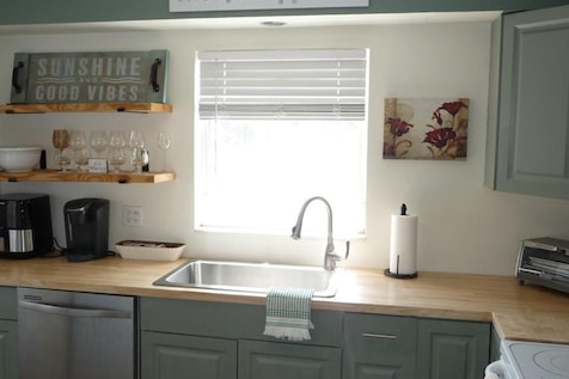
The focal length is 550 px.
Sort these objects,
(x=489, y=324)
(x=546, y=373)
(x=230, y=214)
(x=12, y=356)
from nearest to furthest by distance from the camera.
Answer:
1. (x=546, y=373)
2. (x=489, y=324)
3. (x=12, y=356)
4. (x=230, y=214)

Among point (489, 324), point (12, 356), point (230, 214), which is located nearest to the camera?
point (489, 324)

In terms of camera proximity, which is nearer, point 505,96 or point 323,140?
point 505,96

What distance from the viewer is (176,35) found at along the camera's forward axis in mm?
2831

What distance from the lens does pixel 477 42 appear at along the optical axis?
2579 millimetres

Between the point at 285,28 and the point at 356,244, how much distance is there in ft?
3.75

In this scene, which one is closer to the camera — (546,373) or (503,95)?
(546,373)

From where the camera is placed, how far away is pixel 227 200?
2.97 metres

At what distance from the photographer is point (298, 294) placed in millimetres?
2228

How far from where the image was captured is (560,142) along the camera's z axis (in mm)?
2113

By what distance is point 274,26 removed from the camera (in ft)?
8.90

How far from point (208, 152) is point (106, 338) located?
108 centimetres

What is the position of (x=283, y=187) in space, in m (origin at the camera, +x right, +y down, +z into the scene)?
(0.00, -0.01, 2.90)

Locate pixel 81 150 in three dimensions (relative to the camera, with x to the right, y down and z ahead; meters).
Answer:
(-1.09, -0.21, 2.92)

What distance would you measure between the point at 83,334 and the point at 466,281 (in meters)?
1.75

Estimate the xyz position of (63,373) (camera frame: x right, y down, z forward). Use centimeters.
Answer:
(-100, 83, 247)

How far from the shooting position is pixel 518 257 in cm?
253

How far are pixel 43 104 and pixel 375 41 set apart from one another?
1.73 meters

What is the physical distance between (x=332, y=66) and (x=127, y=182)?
3.85ft

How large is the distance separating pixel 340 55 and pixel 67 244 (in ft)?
5.58

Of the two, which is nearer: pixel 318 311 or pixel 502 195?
pixel 318 311

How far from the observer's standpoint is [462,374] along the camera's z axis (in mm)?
2164

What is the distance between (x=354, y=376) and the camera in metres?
2.24
